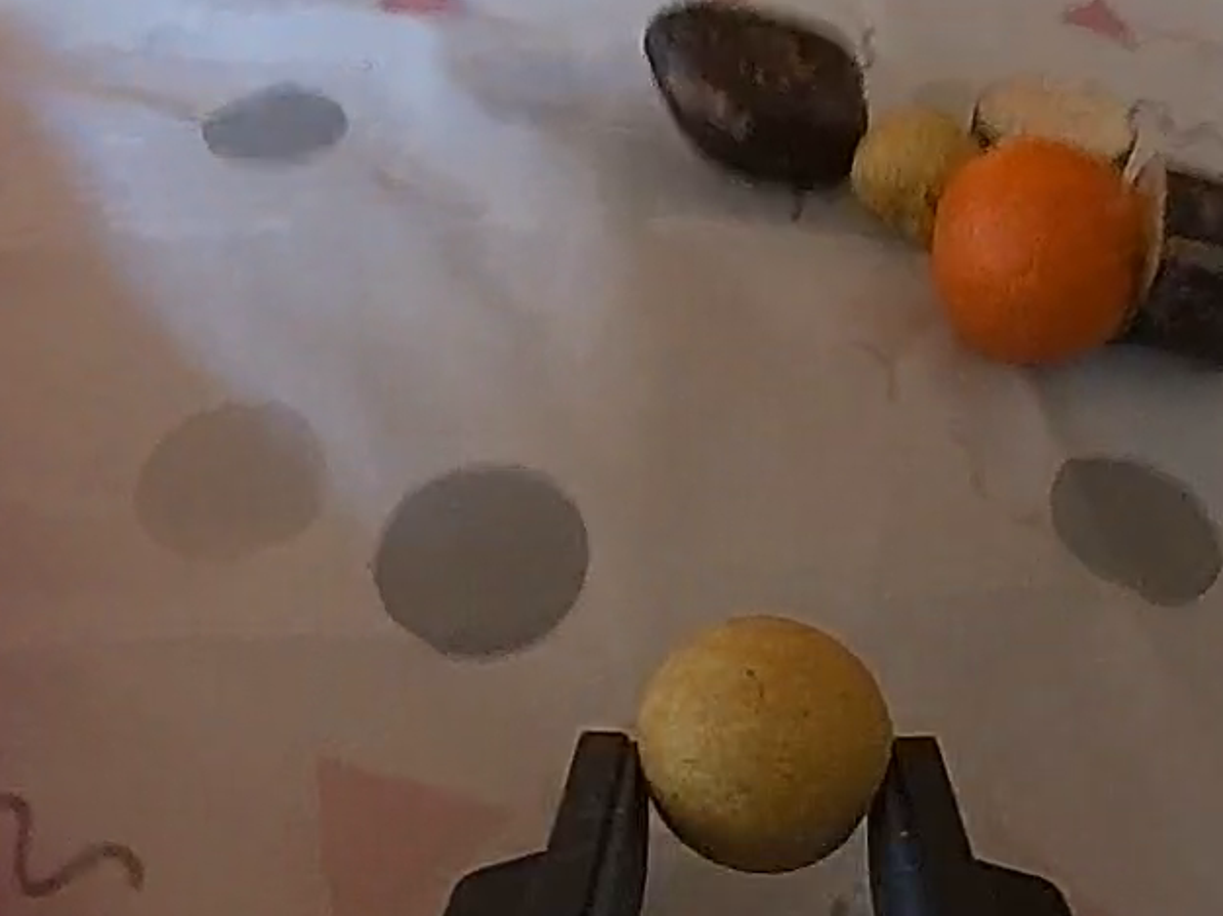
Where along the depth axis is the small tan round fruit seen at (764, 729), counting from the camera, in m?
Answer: About 0.103 m.
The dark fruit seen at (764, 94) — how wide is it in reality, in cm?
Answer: Best guess: 4.4 cm.
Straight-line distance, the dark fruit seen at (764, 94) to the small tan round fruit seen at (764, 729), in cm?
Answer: It comes to 15.5 cm.
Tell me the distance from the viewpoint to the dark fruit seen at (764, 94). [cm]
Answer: Roughly 22.6 cm from the viewpoint.
